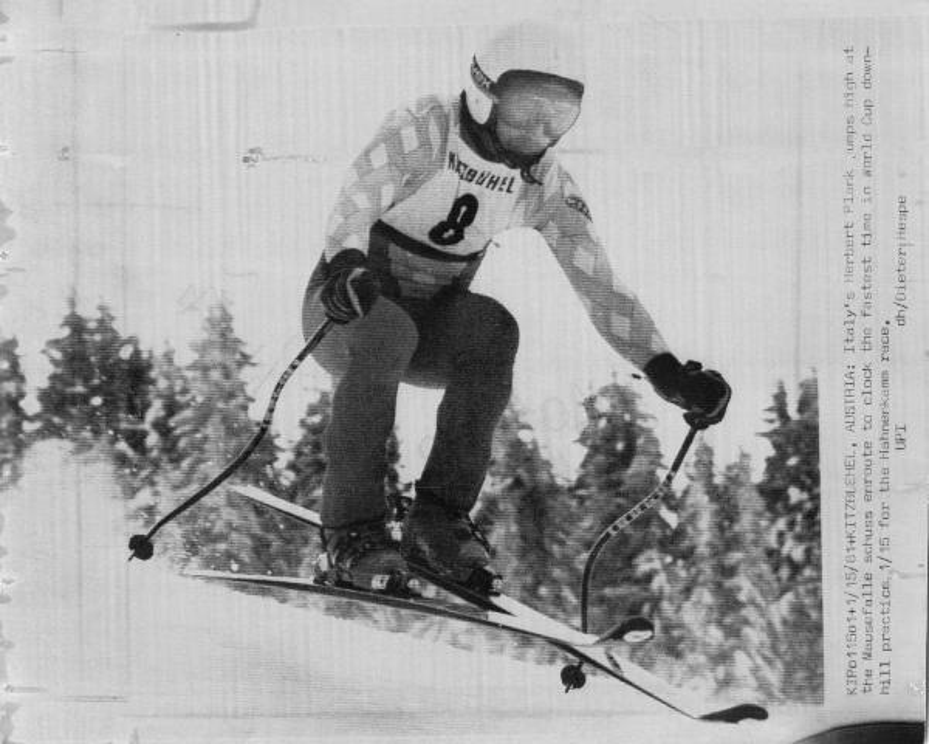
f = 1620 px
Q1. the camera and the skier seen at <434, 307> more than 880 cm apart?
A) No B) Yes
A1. A

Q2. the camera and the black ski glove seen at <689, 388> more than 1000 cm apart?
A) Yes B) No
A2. B

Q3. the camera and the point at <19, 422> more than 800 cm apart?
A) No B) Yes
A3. A

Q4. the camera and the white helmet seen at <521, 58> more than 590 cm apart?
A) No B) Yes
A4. A

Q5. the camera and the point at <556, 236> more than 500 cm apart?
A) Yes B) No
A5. B

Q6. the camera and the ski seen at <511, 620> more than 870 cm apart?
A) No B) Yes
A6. A

